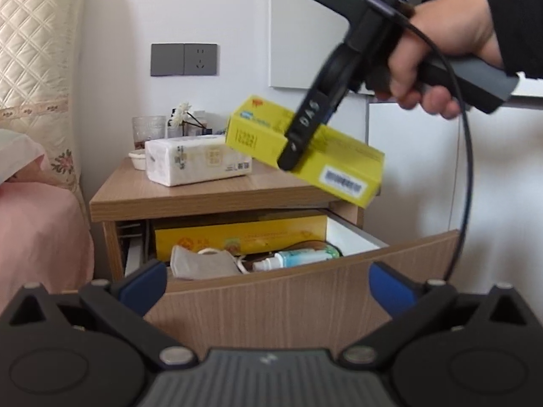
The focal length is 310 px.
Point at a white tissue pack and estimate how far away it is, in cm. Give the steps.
Location: (197, 161)
Endpoints: (194, 136), (200, 182)
Apparent size = √((200 − 194)² + (182 − 136)²) = 46 px
True size ≈ 6.2 cm
Depth = focal length × true size / apparent size = 310 × 6.2 / 46 = 41.8 cm
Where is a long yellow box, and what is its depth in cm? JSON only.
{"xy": [240, 237], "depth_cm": 44.5}
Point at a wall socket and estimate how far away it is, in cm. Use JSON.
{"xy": [184, 59], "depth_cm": 72.2}
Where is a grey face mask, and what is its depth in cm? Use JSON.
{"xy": [206, 262], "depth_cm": 37.7}
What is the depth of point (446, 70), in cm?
18.7
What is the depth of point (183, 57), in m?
0.72
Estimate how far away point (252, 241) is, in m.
0.45
